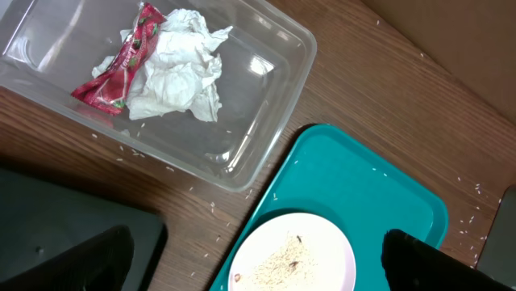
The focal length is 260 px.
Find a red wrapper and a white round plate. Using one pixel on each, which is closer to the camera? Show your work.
Red wrapper: at (102, 93), depth ≈ 29.2 cm
White round plate: at (325, 239), depth ≈ 38.5 cm
Depths: 29.2 < 38.5
Closer to the camera: red wrapper
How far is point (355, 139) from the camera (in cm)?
40.5
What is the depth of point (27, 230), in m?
0.305
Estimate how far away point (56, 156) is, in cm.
31.3
